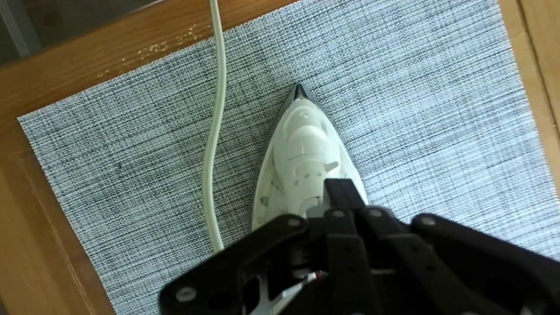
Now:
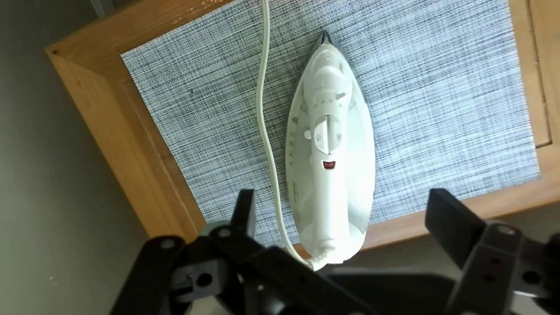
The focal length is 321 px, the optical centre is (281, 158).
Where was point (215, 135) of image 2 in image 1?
[151, 225]
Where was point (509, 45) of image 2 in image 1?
[522, 105]
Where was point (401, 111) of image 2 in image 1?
[401, 187]
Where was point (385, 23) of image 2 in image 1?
[374, 80]
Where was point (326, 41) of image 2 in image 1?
[301, 95]
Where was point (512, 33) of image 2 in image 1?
[523, 91]
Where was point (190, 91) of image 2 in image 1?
[117, 165]
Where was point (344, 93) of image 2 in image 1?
[336, 163]
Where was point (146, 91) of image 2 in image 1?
[52, 166]
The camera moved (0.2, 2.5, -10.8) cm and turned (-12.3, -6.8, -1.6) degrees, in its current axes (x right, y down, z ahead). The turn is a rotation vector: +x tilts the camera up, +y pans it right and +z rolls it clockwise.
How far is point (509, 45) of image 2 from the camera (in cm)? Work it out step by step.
Match in image 1: (522, 105)
Lens distortion: small
With the camera's turn undone = (522, 105) rotated by (12.3, 6.8, 1.6) degrees = (609, 29)
Shift in x = 609 − 509 = 100 px
Pixels from centre = 609 − 281 = 328 px
Depth = (focal length × move right − pixels from centre × move ahead) ÷ shift = (321 × 0.2 − 328 × (-10.8)) ÷ 100 = (64.2 − (-3542.4)) ÷ 100 = 3606.6 ÷ 100 = 36.1 cm
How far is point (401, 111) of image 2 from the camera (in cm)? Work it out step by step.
Match in image 1: (401, 187)
Lens distortion: small
With the camera's turn undone = (401, 187) rotated by (12.3, 6.8, 1.6) degrees = (447, 122)
Shift in x = 447 − 401 = 46 px
Pixels from centre = 447 − 281 = 166 px
Depth = (focal length × move right − pixels from centre × move ahead) ÷ shift = (321 × 0.2 − 166 × (-10.8)) ÷ 46 = (64.2 − (-1792.8)) ÷ 46 = 1857 ÷ 46 = 40.4 cm
